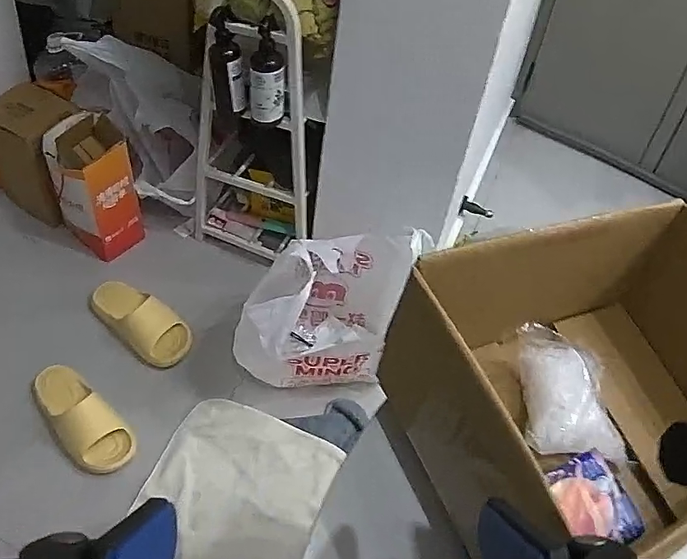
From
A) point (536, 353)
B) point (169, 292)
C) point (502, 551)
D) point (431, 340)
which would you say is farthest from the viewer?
point (169, 292)

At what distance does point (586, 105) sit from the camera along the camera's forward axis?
1.73 m

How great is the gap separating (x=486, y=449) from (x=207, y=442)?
0.85 meters

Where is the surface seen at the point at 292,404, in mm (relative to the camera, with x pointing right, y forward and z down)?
(-92, 1077, 223)

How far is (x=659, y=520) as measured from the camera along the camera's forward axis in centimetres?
28.5

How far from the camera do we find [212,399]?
3.488 feet

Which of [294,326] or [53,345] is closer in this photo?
[294,326]

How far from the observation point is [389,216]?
3.685ft

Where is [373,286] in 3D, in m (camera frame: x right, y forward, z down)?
(0.050, 1.041, 0.012)

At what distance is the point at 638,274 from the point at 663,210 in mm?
60

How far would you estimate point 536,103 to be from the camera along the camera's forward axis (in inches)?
71.17

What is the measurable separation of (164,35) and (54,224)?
1.717ft

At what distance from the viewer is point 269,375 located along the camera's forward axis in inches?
40.46

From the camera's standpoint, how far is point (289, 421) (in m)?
1.05

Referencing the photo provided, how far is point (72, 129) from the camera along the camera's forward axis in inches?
43.48

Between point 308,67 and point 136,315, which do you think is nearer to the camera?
point 308,67

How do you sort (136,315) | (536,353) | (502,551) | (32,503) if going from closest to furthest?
(502,551), (536,353), (32,503), (136,315)

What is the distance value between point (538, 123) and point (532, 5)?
616 mm

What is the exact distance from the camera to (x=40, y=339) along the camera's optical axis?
1.12 metres

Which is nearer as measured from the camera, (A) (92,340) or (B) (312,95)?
(B) (312,95)

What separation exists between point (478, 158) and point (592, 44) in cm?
69.1

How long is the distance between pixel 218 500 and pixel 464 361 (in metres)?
0.80

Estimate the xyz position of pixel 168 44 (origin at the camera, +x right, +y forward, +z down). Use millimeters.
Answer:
(-419, 1376, -585)
